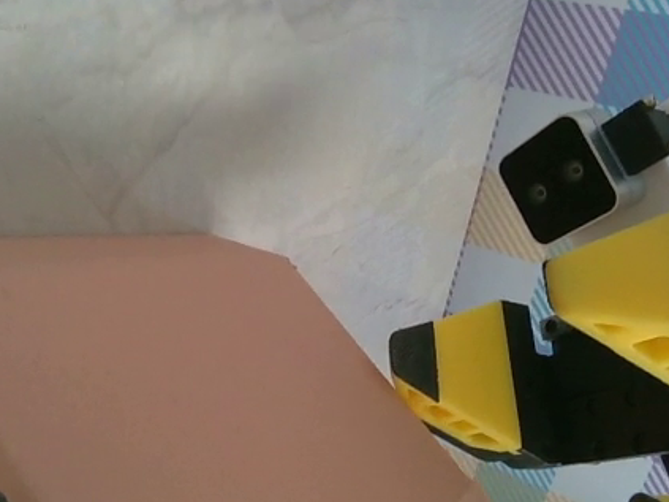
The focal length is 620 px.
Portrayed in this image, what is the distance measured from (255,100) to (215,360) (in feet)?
0.43

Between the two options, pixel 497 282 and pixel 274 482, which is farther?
pixel 497 282

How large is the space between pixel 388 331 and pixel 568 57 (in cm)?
34.9

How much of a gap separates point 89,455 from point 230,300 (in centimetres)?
8.6

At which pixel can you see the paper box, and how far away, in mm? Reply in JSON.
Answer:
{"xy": [130, 448], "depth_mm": 115}

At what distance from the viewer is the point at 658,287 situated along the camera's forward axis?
147 mm

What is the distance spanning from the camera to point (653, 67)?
2.020ft

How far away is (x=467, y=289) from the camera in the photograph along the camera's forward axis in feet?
2.41

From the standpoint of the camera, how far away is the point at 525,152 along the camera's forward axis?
0.25m

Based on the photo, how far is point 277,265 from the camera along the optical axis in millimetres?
243

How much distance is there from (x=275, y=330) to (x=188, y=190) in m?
0.07

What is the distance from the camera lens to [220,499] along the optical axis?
119 mm

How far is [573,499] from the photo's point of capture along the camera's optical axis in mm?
714

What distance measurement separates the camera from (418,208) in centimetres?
48.5

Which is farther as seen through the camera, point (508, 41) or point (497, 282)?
point (497, 282)

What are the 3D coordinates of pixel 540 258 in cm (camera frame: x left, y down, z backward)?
(-22.6, 0.9, -69.4)

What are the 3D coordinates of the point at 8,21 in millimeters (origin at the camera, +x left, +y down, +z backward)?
(80, -57, -153)

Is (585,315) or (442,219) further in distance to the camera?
(442,219)
